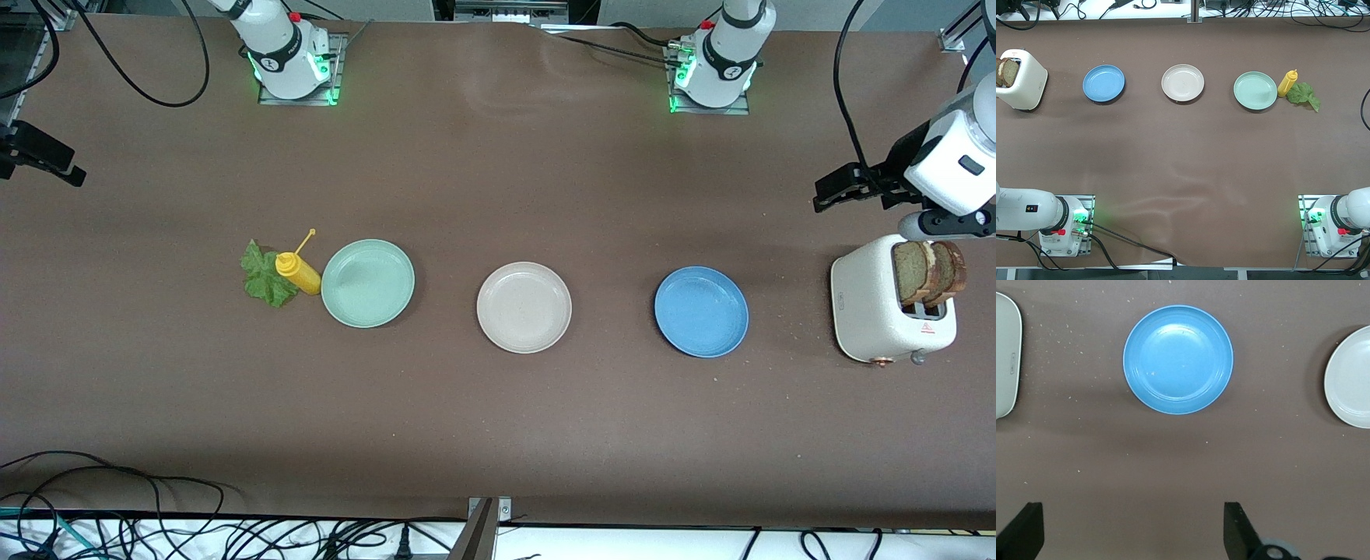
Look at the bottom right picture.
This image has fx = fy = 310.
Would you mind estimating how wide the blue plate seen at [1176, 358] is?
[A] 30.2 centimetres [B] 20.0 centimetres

B

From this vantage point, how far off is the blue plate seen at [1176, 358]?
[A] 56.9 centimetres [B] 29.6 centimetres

A

